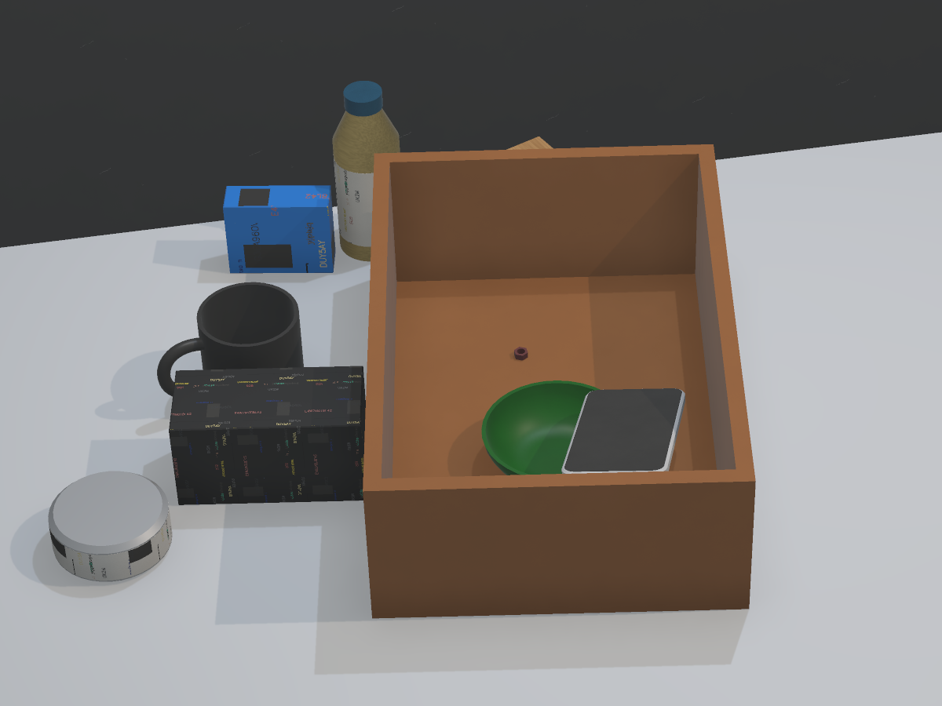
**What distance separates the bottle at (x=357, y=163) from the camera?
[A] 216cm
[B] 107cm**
[A]

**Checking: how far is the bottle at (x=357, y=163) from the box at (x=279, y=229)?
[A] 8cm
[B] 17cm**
[A]

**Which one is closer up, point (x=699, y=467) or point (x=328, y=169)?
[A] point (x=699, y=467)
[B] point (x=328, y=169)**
[A]

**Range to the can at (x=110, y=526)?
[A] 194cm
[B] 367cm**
[A]

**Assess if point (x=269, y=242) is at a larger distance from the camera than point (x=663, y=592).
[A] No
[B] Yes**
[B]

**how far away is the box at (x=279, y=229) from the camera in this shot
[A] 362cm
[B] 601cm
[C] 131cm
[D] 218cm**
[D]

